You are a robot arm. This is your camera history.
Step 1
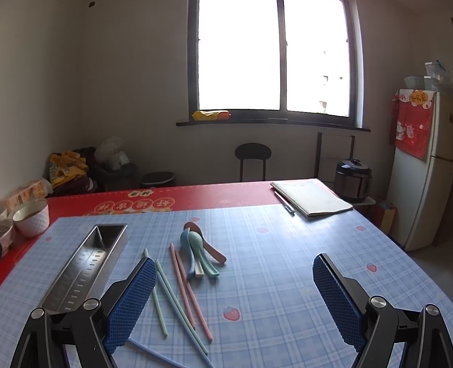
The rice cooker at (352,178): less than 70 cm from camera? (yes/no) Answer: no
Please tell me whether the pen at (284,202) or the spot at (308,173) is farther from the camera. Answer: The spot at (308,173) is further.
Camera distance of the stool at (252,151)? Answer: Depth: 144.0 cm.
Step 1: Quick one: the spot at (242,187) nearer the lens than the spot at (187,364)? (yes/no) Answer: no
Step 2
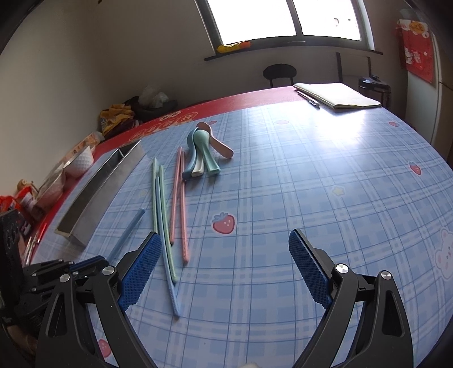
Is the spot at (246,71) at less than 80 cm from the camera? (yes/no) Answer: no
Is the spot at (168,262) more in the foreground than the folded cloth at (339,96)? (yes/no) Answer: yes
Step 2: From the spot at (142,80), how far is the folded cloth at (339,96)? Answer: 145.4 cm
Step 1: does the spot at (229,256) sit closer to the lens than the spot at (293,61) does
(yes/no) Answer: yes
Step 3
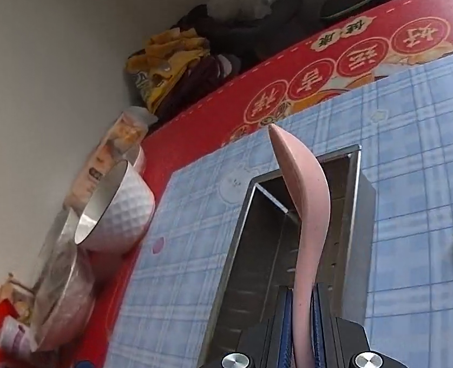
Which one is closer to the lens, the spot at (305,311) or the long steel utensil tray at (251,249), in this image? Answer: That's the spot at (305,311).
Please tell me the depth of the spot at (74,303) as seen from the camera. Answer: It's roughly 42.2 cm from the lens.
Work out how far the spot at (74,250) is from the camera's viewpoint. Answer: 46.9 cm.
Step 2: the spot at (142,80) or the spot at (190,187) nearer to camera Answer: The spot at (190,187).
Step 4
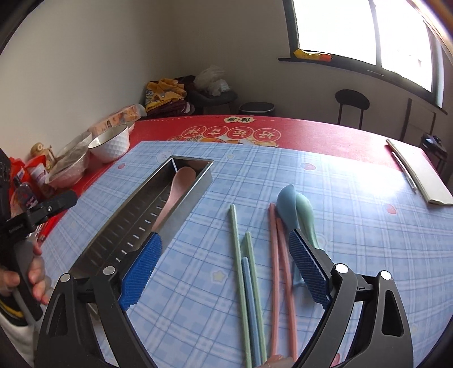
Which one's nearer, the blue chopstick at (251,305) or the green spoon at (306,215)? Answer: The blue chopstick is nearer the lens.
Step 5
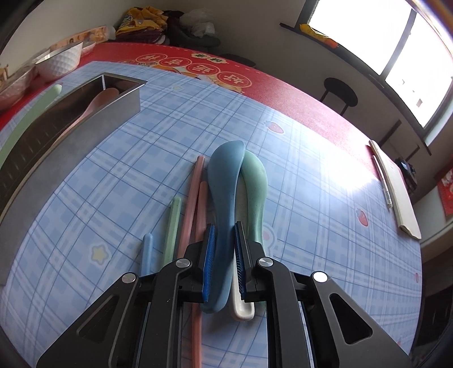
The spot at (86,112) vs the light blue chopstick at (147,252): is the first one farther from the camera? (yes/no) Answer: yes
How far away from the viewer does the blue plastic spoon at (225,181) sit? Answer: It's about 13.4 cm away.
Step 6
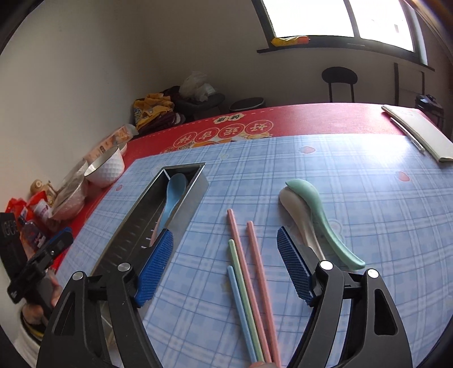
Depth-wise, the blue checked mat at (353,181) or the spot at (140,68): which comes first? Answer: The blue checked mat at (353,181) is closer to the camera.
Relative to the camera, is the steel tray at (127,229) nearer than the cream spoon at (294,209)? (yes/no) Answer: no
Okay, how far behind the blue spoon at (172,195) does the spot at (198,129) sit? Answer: Around 25.1 cm, I think.
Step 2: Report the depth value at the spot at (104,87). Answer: It's about 97.8 cm away.
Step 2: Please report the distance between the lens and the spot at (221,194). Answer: Maybe 22.0 cm.
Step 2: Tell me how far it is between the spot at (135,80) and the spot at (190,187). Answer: Roughly 148.1 cm.
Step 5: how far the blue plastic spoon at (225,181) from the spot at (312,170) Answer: Around 13.3 cm.
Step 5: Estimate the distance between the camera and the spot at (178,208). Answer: Close to 13.1 cm.
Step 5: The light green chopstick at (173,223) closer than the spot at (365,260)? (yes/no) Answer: yes
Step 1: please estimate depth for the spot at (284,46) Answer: Maybe 140.8 cm.
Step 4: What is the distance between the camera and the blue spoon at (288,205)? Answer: The depth is 21.6 cm.
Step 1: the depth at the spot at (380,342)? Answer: Around 3.9 cm.
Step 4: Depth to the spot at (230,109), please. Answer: The spot at (230,109) sits about 118.9 cm away.
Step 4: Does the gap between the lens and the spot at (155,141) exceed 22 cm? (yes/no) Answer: yes
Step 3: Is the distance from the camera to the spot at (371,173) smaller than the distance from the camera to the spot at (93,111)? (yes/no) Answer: yes
